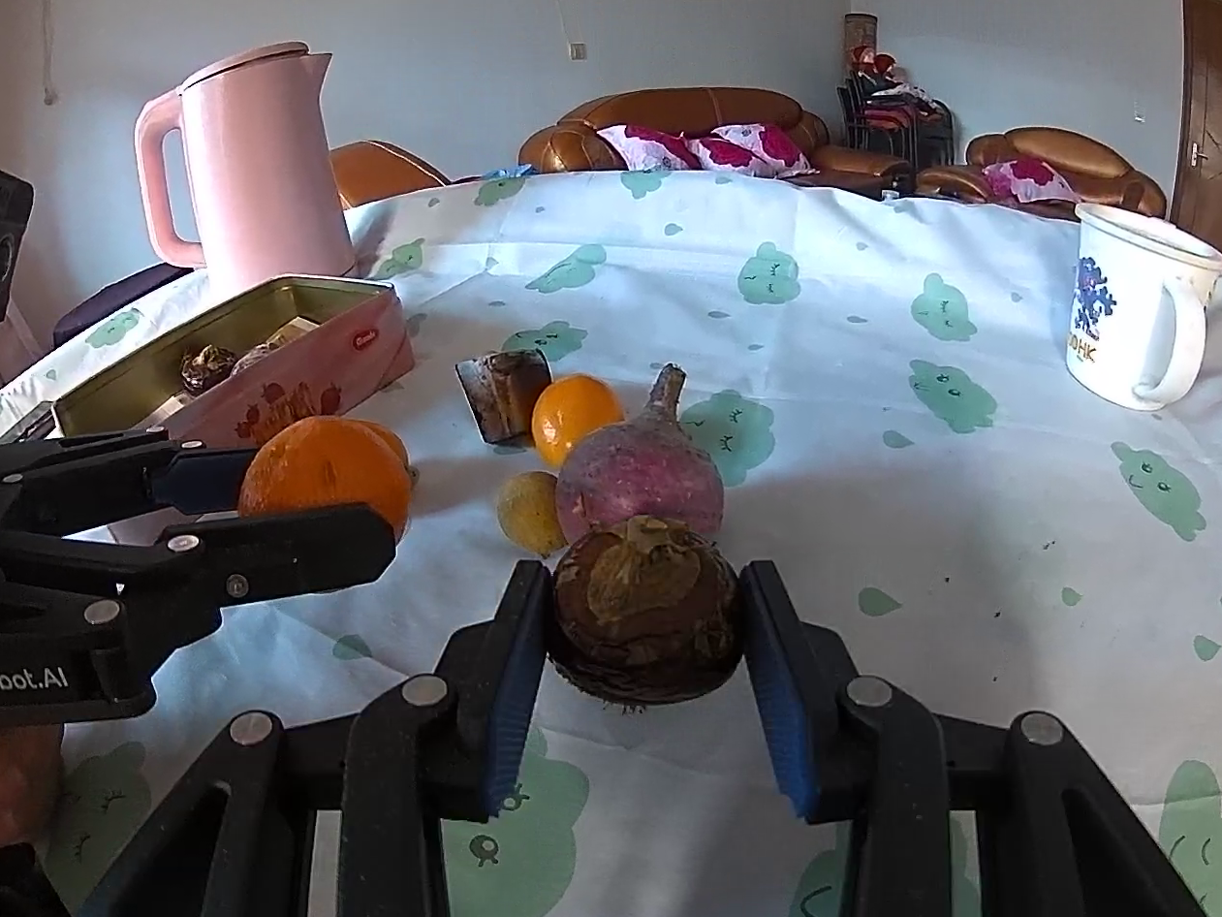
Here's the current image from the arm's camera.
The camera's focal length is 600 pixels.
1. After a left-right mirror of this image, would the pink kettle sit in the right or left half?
Right
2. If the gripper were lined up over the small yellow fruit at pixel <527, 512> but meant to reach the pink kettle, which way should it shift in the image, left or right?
Left
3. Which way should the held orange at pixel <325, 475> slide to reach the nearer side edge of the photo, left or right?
Left
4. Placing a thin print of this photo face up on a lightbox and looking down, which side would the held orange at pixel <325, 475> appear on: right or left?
Left
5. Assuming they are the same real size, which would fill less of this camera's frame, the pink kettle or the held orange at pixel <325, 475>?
The pink kettle
